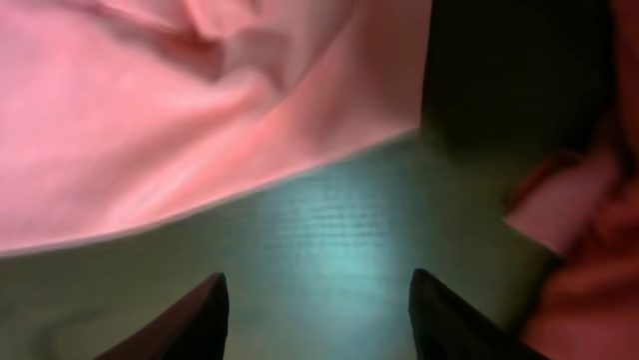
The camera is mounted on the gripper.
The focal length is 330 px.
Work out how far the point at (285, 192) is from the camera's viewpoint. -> From the viewpoint of this photo, the point at (285, 192) is 15.0 cm away.
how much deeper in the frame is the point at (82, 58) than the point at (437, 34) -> With the point at (437, 34) set to zero depth, the point at (82, 58) sits at 3.4 cm.
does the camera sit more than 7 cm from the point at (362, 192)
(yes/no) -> Yes.
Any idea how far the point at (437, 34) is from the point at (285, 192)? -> In the real scene, the point at (437, 34) and the point at (285, 192) are separated by 8.9 cm, point to point.
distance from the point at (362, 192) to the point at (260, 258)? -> The distance of the point at (362, 192) from the point at (260, 258) is about 6.5 cm.
